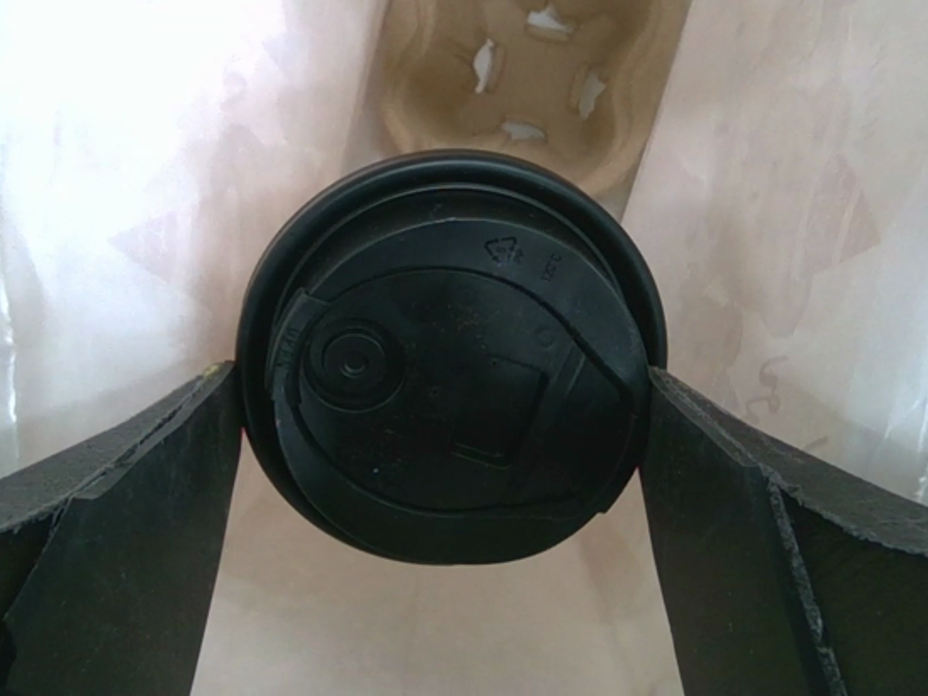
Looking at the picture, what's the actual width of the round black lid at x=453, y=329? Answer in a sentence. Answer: It's about 8.1 cm across.
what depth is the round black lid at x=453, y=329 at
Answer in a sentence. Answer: I'd say 13.1 cm.
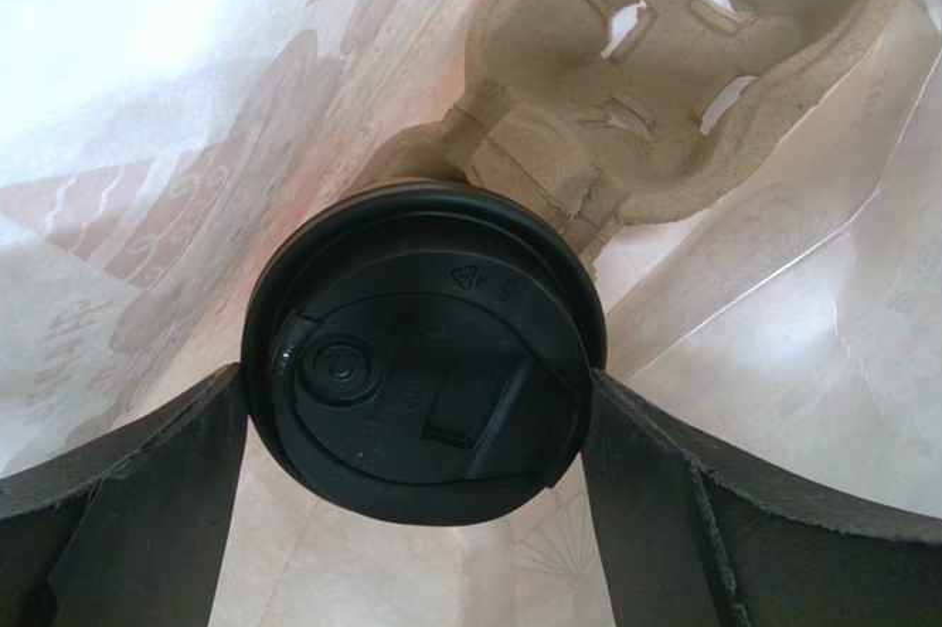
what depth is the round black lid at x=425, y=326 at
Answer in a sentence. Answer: I'd say 12.5 cm.
